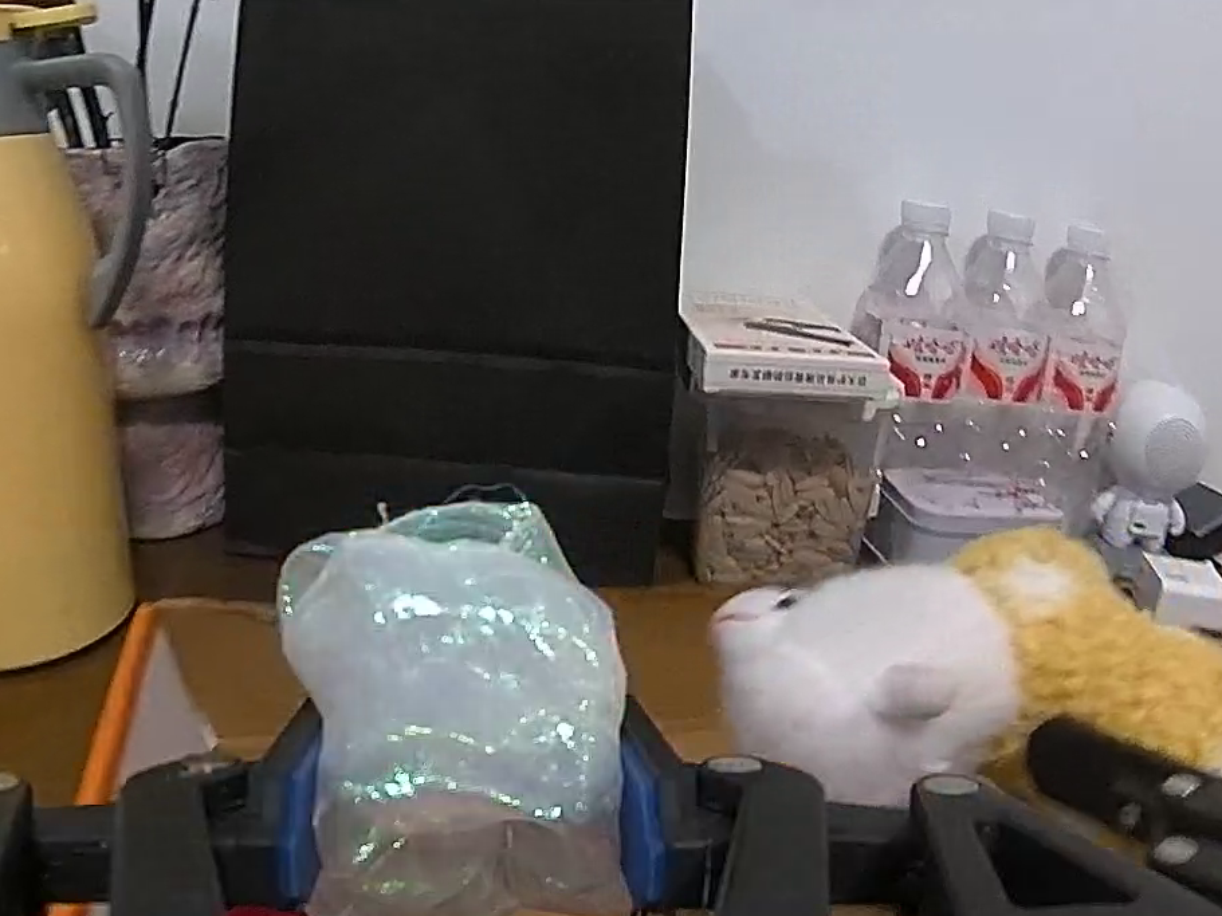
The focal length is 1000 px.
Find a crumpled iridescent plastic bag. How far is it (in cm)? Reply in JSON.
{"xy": [458, 699], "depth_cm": 12.8}
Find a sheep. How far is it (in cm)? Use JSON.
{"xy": [940, 672], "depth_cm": 18.1}
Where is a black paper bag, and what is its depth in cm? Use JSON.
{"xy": [458, 283], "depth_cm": 52.5}
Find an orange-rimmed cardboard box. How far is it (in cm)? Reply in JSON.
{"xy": [109, 726], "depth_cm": 28.4}
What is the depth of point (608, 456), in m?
0.539
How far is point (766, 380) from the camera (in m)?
0.469
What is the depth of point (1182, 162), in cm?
54.6
